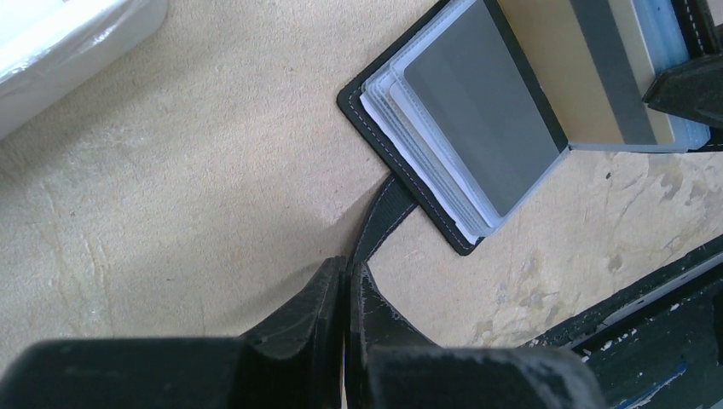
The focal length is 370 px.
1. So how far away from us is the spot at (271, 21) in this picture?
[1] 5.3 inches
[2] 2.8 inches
1
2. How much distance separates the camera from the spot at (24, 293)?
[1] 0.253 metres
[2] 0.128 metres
2
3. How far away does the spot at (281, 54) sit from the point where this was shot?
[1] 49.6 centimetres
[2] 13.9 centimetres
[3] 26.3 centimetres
2
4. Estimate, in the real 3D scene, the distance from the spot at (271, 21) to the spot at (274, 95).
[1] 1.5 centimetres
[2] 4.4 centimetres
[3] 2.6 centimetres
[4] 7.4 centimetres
3
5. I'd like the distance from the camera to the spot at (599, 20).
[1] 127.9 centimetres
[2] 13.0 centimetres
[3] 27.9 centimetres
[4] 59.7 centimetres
2
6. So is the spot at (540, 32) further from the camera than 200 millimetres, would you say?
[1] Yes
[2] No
2
